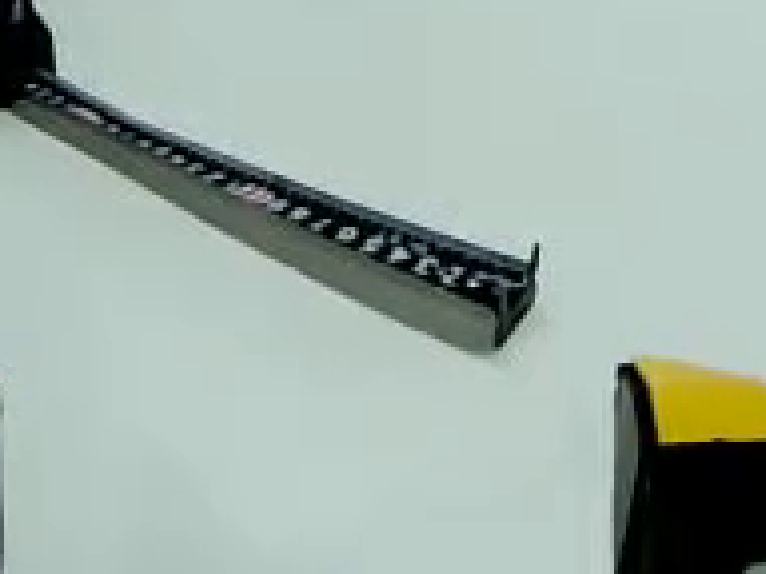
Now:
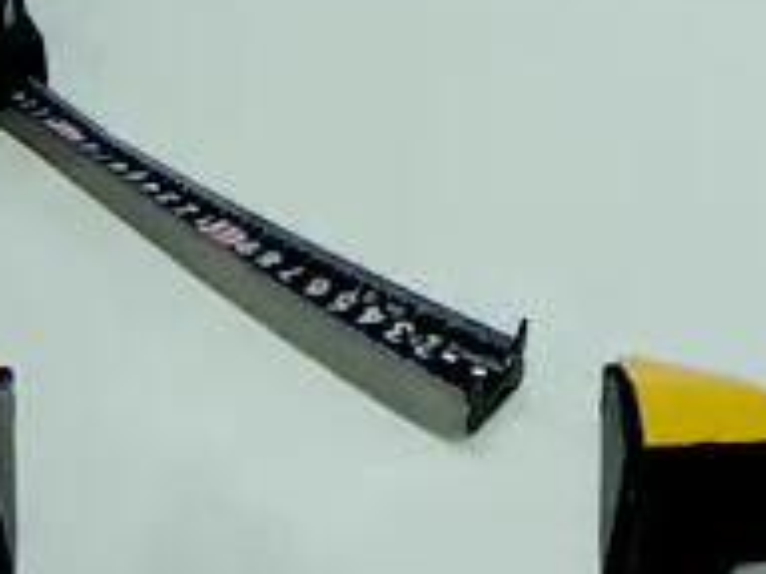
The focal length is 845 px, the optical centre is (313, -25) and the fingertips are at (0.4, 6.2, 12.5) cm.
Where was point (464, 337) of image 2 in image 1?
[483, 265]
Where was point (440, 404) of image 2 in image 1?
[468, 322]
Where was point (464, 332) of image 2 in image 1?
[483, 261]
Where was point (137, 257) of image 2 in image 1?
[168, 224]
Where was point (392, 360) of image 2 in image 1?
[425, 289]
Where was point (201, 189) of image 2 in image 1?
[225, 158]
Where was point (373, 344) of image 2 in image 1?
[405, 277]
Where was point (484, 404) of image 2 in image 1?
[508, 318]
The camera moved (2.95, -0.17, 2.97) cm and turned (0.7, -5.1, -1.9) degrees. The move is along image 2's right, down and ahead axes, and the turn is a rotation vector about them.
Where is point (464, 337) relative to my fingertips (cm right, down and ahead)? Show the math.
In image 1: (483, 265)
Lens distortion: noticeable, but triangulation still works here
Without the rotation = (483, 265) rotated by (-0.7, 5.1, 1.9) degrees = (554, 290)
Disparity in x = 554 − 464 = 90 px
Pixels from centre = 554 − 313 = 241 px
Depth = (focal length × move right − pixels from centre × move ahead) / disparity = (845 × 2.95 − 241 × 2.97) / 90 = (2492.75 − 715.77) / 90 = 1776.98 / 90 = 19.7 cm
Right of the camera ≈ 3.8 cm
Down from the camera ≈ 9.2 cm
Offset = (right, down, depth) − fingertips = (3.8, 9.2, 19.7) − (0.4, 6.2, 12.5) = (3.4, 3.0, 7.2) cm
Would the fingertips close on that exact spot? no
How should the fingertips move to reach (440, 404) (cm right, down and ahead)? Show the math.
In image 1: (468, 322)
Lens distortion: noticeable, but triangulation still works here
Without the rotation = (468, 322) rotated by (-0.7, 5.1, 1.9) degrees = (536, 348)
Disparity in x = 536 − 440 = 96 px
Pixels from centre = 536 − 313 = 223 px
Depth = (focal length × move right − pixels from centre × move ahead) / disparity = (845 × 2.95 − 223 × 2.97) / 96 = (2492.75 − 662.31) / 96 = 1830.44 / 96 = 19.1 cm
Right of the camera ≈ 3.2 cm
Down from the camera ≈ 10.8 cm
Offset = (right, down, depth) − fingertips = (3.2, 10.8, 19.1) − (0.4, 6.2, 12.5) = (2.8, 4.6, 6.6) cm
Would the fingertips close on that exact spot? no
